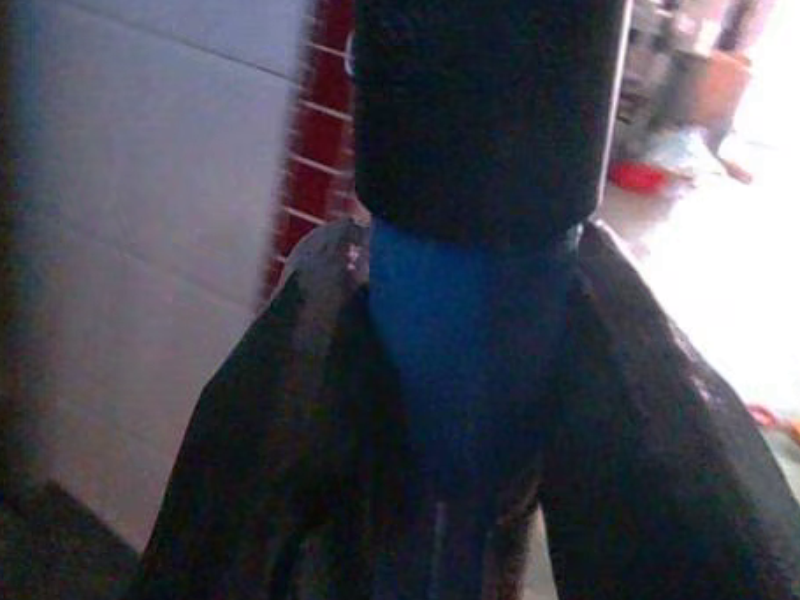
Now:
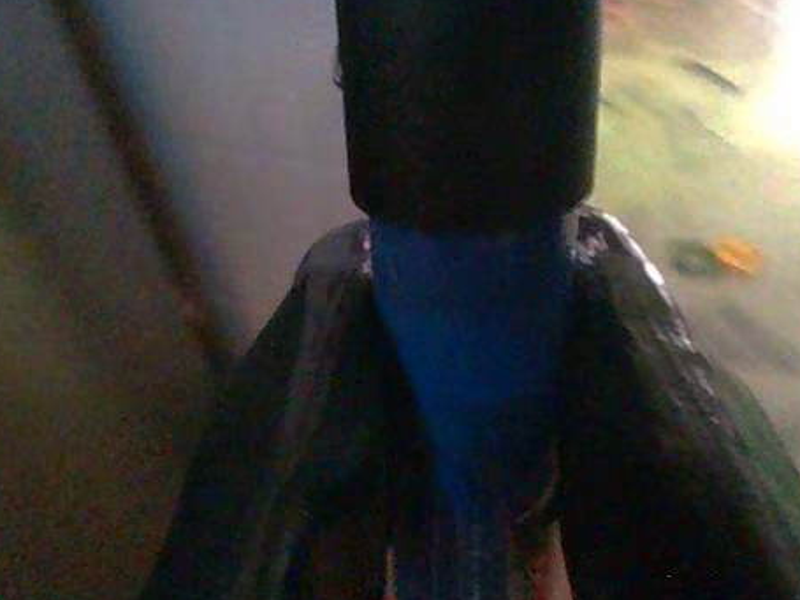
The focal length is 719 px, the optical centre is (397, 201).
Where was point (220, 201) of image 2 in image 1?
[67, 284]
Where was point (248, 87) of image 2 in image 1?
[131, 186]
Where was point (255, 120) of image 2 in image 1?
[128, 218]
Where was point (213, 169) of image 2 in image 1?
[72, 252]
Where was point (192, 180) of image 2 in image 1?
[47, 257]
